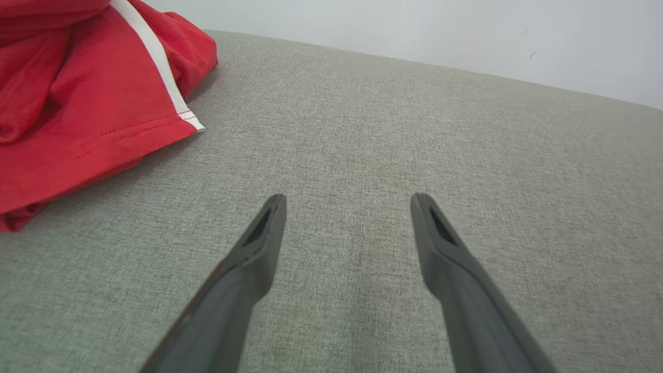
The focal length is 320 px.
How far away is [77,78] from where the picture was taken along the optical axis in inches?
6.75

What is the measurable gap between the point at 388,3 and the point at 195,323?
555mm

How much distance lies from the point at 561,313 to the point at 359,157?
14.3cm

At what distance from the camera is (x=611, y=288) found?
0.158m

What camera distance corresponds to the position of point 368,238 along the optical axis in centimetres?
16.7

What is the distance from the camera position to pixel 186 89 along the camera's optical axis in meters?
0.233

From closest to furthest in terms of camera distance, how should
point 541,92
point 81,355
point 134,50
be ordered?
point 81,355 → point 134,50 → point 541,92

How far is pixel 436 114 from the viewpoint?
26.1 centimetres

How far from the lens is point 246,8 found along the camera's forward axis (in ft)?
1.722

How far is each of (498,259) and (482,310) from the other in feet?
0.385

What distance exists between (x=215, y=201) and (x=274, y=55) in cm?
20.4

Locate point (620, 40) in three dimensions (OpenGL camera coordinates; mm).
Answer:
(481, 246, -487)

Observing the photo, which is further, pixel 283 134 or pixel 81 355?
pixel 283 134

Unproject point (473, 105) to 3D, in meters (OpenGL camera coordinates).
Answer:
(0.132, 0.075, -0.286)

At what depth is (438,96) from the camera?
29.1cm

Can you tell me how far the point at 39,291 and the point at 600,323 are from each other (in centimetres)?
27.0

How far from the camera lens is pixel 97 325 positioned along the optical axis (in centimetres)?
13.2

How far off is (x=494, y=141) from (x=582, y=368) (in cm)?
16.1

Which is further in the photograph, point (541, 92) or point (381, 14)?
point (381, 14)

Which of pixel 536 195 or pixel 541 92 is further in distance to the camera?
pixel 541 92

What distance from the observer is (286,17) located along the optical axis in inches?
20.74

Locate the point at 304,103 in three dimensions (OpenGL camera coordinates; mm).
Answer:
(-22, 67, -256)

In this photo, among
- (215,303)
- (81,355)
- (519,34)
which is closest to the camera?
(215,303)
